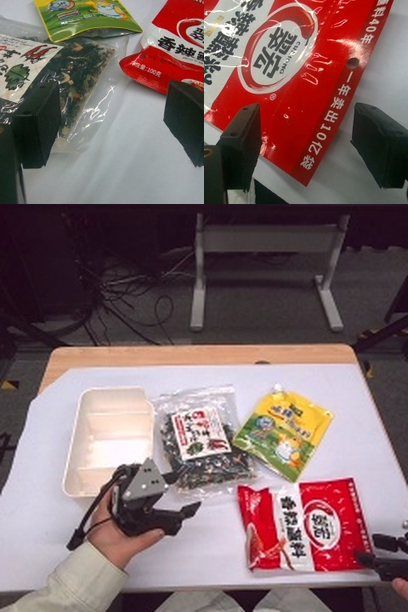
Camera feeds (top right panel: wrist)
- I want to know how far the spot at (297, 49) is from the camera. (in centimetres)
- Roughly 14.2 cm.
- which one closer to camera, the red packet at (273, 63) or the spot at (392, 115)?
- The spot at (392, 115).
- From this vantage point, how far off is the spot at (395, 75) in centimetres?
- Roughly 13.6 cm.
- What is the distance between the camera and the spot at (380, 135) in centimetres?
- Roughly 7.4 cm.
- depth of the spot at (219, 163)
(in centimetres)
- Roughly 5.6 cm.
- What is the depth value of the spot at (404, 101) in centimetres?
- Roughly 12.8 cm.
